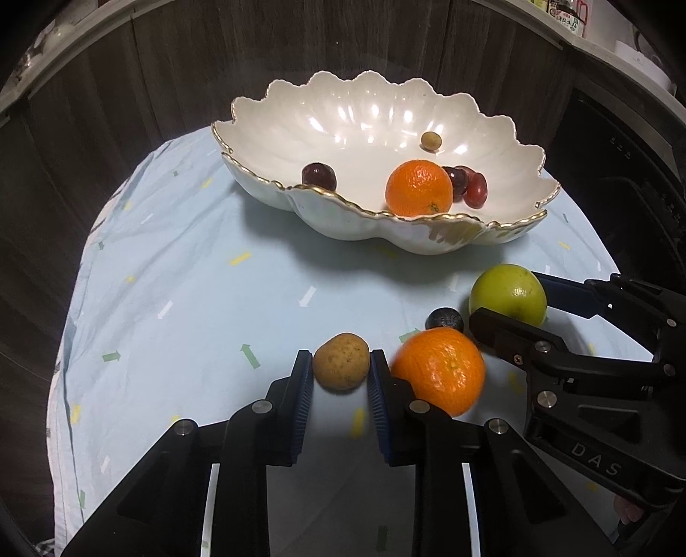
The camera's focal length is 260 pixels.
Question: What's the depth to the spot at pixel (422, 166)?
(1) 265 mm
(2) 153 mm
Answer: 2

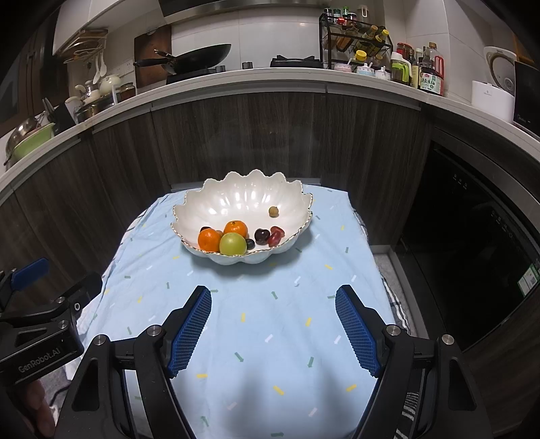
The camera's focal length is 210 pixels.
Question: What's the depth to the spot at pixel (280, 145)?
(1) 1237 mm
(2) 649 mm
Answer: 2

